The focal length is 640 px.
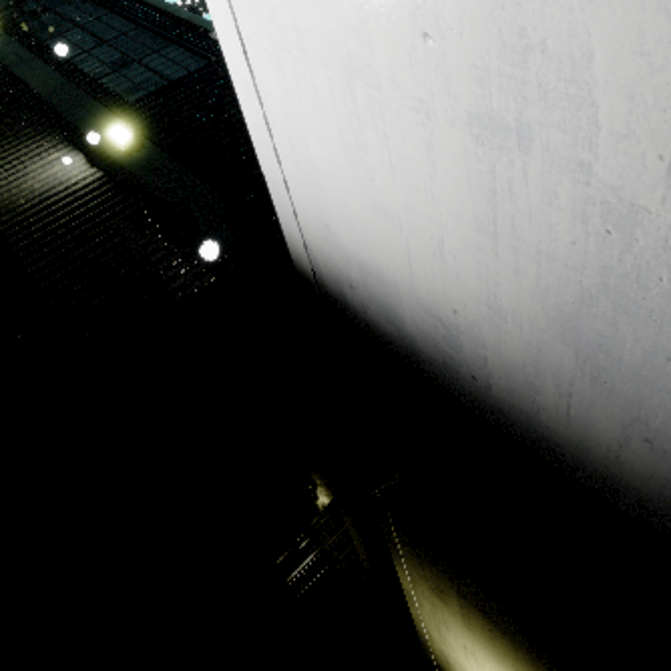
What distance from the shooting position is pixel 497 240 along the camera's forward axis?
8.45 feet

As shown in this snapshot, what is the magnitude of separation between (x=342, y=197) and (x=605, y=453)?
1805 mm

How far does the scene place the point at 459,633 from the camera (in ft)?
28.2

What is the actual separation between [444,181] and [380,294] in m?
1.36

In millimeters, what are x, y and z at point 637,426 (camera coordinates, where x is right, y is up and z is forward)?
(1231, -352, 2656)

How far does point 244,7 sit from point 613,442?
2.67 metres

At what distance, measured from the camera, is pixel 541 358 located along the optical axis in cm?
290

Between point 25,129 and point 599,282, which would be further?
point 25,129

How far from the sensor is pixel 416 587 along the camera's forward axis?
899 centimetres

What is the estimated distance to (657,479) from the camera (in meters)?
2.79

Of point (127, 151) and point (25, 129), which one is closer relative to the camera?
point (127, 151)

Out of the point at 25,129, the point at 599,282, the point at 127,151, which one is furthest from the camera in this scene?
the point at 25,129

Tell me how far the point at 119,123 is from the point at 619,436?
23.4 ft

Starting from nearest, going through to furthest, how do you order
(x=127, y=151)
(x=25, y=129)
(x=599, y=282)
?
1. (x=599, y=282)
2. (x=127, y=151)
3. (x=25, y=129)

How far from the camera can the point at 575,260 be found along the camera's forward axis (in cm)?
227

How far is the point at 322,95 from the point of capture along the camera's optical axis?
2925 mm

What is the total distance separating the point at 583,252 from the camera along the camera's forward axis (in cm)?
221

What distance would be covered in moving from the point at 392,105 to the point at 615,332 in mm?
1244

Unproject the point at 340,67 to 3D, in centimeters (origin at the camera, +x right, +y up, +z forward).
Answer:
(2, 118, 265)

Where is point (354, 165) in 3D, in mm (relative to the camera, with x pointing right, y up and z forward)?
(98, 859, 3120)

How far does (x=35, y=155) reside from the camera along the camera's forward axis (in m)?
8.14

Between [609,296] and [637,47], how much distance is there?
970 mm
